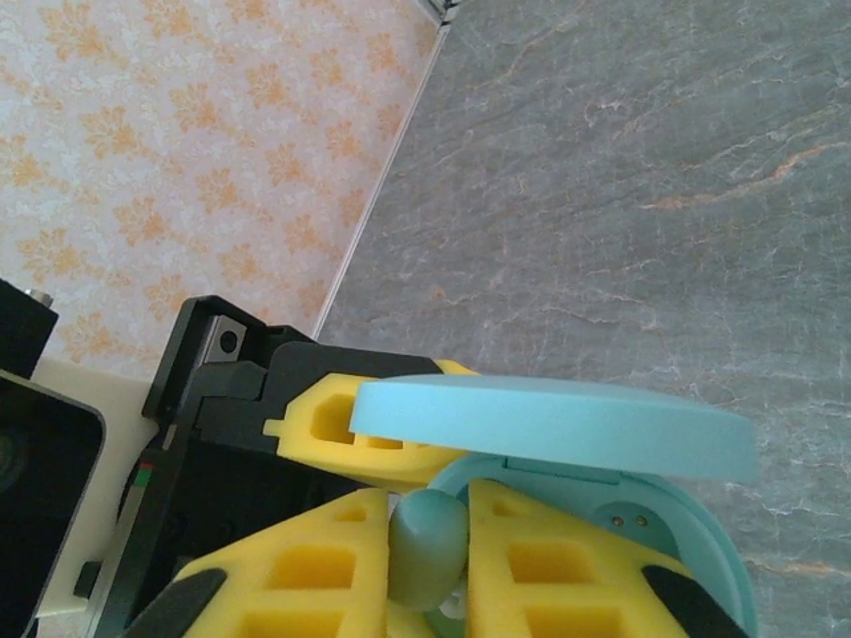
From the camera's view, the hand is located, with respect to the charging case at (658,512), on the left.
From the pale greenish earbud at (428,538), the spot where the charging case at (658,512) is lies, in the camera's frame, 1.5 in right, 0.0 in up and 0.3 in forward.
